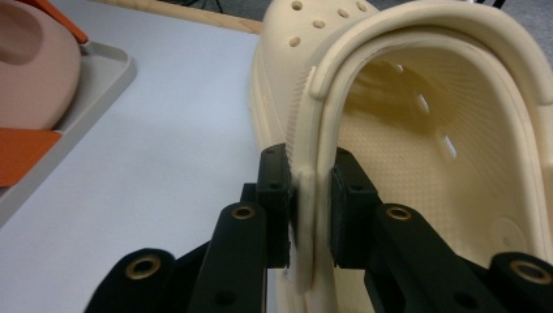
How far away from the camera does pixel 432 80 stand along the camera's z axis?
103 mm

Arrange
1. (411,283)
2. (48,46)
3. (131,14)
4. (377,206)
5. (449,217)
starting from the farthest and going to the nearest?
1. (131,14)
2. (48,46)
3. (449,217)
4. (377,206)
5. (411,283)

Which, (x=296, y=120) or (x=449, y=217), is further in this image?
(x=449, y=217)

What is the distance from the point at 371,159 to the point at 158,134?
0.14 m

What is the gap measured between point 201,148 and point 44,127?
9.3 cm

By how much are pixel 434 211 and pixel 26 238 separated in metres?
0.22

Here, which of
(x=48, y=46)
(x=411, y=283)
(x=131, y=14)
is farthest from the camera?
(x=131, y=14)

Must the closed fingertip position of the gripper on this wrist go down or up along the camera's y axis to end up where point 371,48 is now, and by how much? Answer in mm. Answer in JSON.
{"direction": "up", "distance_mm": 35}

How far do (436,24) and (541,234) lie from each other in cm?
6.9

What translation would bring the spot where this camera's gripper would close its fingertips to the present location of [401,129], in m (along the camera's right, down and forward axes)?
(0.063, -0.022, 0.051)

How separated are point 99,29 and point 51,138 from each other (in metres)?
0.14

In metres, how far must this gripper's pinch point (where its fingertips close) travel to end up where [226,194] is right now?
0.07

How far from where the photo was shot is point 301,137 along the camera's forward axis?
80 millimetres

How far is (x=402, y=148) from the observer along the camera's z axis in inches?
6.30

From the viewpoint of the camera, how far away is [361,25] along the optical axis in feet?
0.24

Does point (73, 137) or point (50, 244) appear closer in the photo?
point (50, 244)

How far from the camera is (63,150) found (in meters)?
0.18

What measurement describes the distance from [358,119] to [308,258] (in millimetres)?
117

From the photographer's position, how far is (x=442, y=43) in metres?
0.08

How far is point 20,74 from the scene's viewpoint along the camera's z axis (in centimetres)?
16.1

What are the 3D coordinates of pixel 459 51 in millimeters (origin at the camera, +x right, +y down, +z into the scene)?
(52, -29, 79)

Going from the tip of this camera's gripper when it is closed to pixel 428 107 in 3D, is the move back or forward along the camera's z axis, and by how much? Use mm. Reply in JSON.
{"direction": "forward", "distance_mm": 30}

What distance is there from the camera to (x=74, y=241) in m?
0.15

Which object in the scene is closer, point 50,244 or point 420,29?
point 420,29

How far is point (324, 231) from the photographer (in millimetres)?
82

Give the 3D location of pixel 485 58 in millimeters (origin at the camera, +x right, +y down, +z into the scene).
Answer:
(60, -28, 80)

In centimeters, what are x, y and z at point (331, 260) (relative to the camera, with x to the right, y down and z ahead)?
(1.6, 3.0, 8.2)
